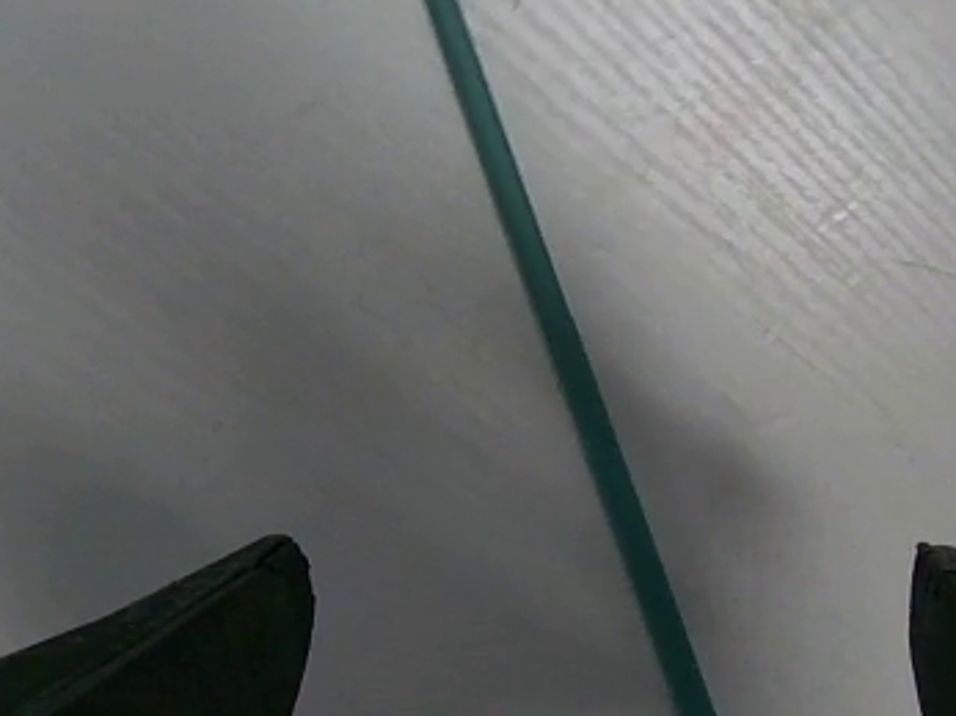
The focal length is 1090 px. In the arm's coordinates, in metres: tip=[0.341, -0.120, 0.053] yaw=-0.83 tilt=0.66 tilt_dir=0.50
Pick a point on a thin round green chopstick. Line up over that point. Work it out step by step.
Thin round green chopstick: at (604, 461)
Going straight down, the gripper lands at: (569, 478)
Gap right in the image ≈ 0.006 m
Gap up in the image ≈ 0.002 m
Image right, in the arm's axes = (cos(yaw), sin(yaw)) = (cos(-0.83), sin(-0.83)) = (0.675, -0.738)
Image up, in the arm's axes = (-sin(yaw), cos(yaw)) = (0.738, 0.675)
Move = gap right * image right + gap up * image up = 0.006 * (0.675, -0.738) + 0.002 * (0.738, 0.675) = (0.006, -0.003) m
Target = tip + move = (0.341, -0.120) + (0.006, -0.003) = (0.347, -0.123) m
Distance to move = sqrt(0.006^2 + (-0.003)^2) = 0.007 m
Lined up before moving (within 0.02 m)? 0.007 < 0.02, so yes
